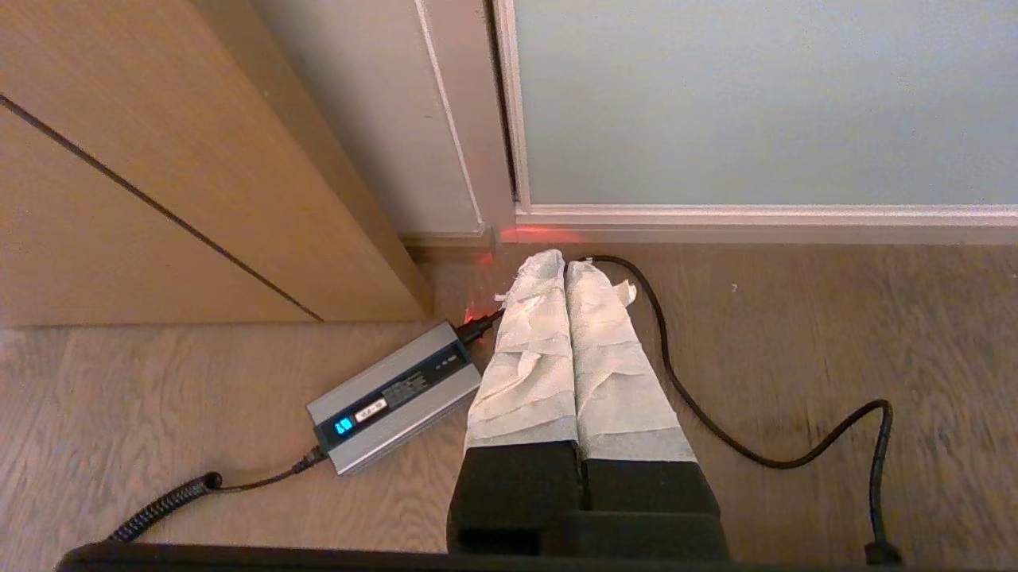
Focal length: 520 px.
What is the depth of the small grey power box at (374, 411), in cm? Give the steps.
True size ≈ 22.1 cm
Edge pixels: (320, 445), (469, 354)
Size in pixels = √((469 − 320)² + (445 − 354)²) = 175 px
Depth = focal length × true size / size in pixels = 520 × 22.1 / 175 = 65.7 cm
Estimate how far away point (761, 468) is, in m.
0.66
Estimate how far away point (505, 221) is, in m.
0.73
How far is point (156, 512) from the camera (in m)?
0.68
